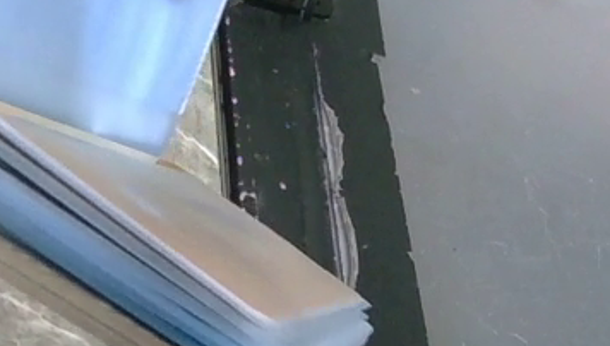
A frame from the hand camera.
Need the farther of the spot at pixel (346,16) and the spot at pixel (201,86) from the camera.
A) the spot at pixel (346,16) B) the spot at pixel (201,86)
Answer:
A
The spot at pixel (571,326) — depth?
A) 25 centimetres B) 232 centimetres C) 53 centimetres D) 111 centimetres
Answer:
C
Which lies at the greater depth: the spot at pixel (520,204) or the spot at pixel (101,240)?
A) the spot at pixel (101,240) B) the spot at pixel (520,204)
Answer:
B
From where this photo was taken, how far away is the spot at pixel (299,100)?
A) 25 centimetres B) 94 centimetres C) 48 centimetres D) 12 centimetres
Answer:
C
